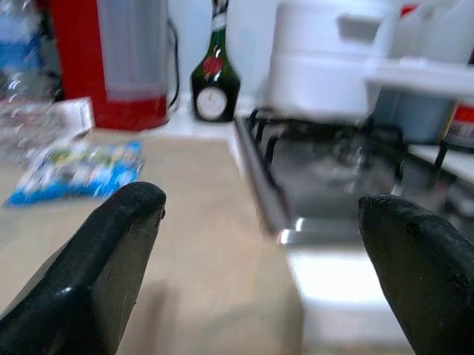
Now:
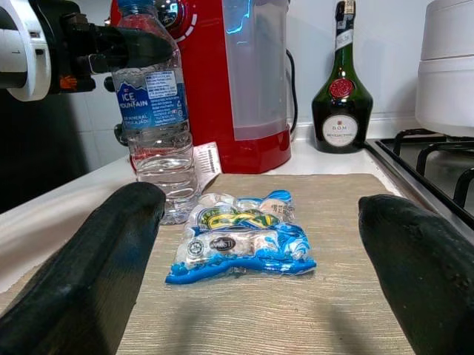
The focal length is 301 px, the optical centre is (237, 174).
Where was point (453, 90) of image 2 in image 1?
[287, 78]
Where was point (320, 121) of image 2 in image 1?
[196, 93]
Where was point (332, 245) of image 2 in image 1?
[162, 184]
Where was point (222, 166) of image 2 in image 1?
[96, 123]
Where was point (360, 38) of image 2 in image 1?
[235, 24]
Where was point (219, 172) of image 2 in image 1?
[89, 127]
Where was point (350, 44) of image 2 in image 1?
[223, 27]
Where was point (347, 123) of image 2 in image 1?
[218, 97]
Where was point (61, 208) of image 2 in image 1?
out of view
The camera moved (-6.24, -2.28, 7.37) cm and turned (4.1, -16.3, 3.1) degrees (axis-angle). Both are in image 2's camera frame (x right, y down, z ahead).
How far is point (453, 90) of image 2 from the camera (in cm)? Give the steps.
Same point in image 1: (287, 78)
Lens distortion: small
Corrected for the turn = (287, 78) rotated by (-4.1, 16.3, -3.1) degrees = (375, 89)
Parallax in x = 375 - 453 = -78 px
Pixels from centre = 375 - 237 = 138 px
Depth = (focal length · move right - pixels from centre · move ahead) / parallax = (301 · (-6.24) - 138 · 7.37) / (-78) = (-1878.24 - 1017.06) / (-78) = -2895.3 / (-78) = 37.1 cm
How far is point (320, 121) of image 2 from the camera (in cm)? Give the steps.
Same point in image 1: (196, 93)
Lens distortion: small
Corrected for the turn = (196, 93) rotated by (-4.1, 16.3, -3.1) degrees = (278, 116)
Parallax in x = 278 - 320 = -42 px
Pixels from centre = 278 - 237 = 41 px
Depth = (focal length · move right - pixels from centre · move ahead) / parallax = (301 · (-6.24) - 41 · 7.37) / (-42) = (-1878.24 - 302.17) / (-42) = -2180.41 / (-42) = 51.9 cm
